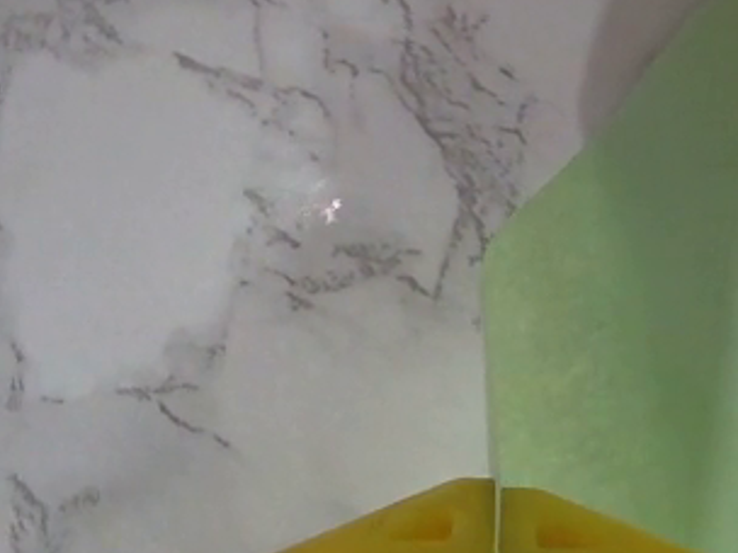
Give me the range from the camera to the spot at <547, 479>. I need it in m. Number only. 0.117
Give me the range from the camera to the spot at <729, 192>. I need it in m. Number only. 0.122
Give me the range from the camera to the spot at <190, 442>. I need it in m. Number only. 0.131
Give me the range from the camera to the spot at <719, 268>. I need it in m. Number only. 0.119
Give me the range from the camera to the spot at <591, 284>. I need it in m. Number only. 0.123
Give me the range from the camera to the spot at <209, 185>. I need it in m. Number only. 0.143
